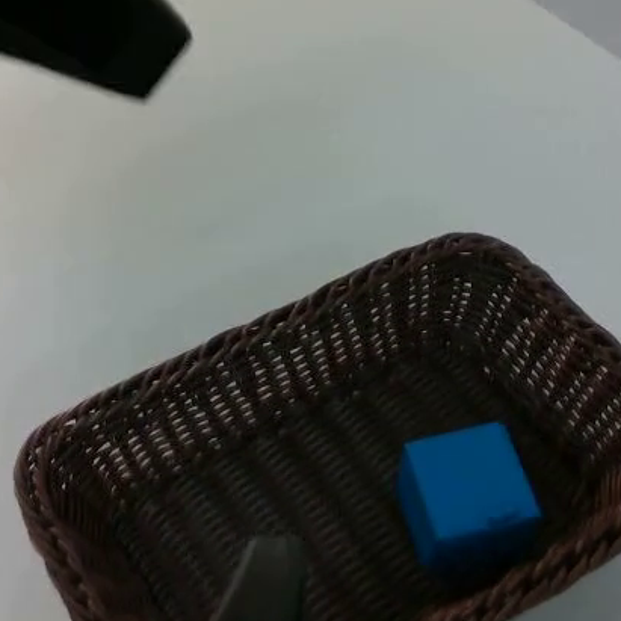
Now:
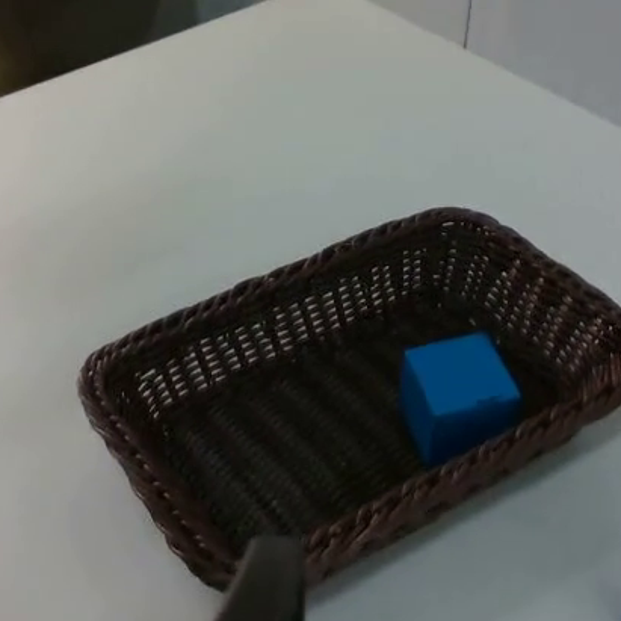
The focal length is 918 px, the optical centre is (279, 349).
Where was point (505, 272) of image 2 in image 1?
[528, 320]
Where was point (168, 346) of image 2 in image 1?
[126, 416]
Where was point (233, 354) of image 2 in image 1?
[204, 417]
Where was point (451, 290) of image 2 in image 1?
[462, 328]
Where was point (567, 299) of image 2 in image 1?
[601, 370]
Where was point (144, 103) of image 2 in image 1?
hidden
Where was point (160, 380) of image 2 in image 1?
[117, 453]
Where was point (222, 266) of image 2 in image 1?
[198, 275]
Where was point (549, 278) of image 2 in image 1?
[581, 342]
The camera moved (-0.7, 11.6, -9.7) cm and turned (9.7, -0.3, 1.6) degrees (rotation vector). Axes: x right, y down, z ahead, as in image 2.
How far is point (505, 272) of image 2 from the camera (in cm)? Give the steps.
Same point in image 1: (528, 320)
Lens distortion: small
Without the rotation = (528, 320) rotated by (-9.7, 0.3, -1.6) degrees = (537, 469)
Disparity in y = 469 - 272 = 197 px
Pixels from centre = 469 - 349 = 120 px
Depth = (focal length * move down - pixels from centre * move ahead) / disparity = (918 * 11.6 - 120 * (-9.7)) / 197 = (10648.8 - (-1164)) / 197 = 11812.8 / 197 = 60.0 cm
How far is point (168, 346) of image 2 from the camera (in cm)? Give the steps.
Same point in image 1: (126, 416)
Lens distortion: small
Without the rotation = (126, 416) rotated by (-9.7, 0.3, -1.6) degrees = (131, 580)
Disparity in y = 580 - 346 = 234 px
Pixels from centre = 580 - 349 = 231 px
Depth = (focal length * move down - pixels from centre * move ahead) / disparity = (918 * 11.6 - 231 * (-9.7)) / 234 = (10648.8 - (-2240.7)) / 234 = 12889.5 / 234 = 55.1 cm
